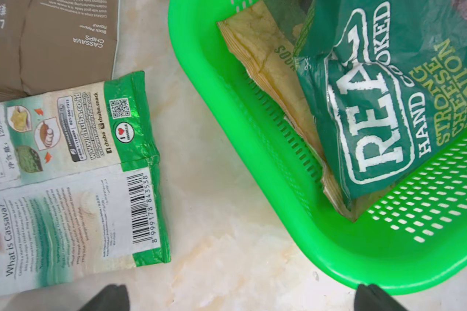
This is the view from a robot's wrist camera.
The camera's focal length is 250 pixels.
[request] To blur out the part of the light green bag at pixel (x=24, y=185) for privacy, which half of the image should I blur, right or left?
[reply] Left
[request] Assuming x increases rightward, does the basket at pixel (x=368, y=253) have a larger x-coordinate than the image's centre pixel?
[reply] Yes
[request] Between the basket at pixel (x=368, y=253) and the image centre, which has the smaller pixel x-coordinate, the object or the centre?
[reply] The centre
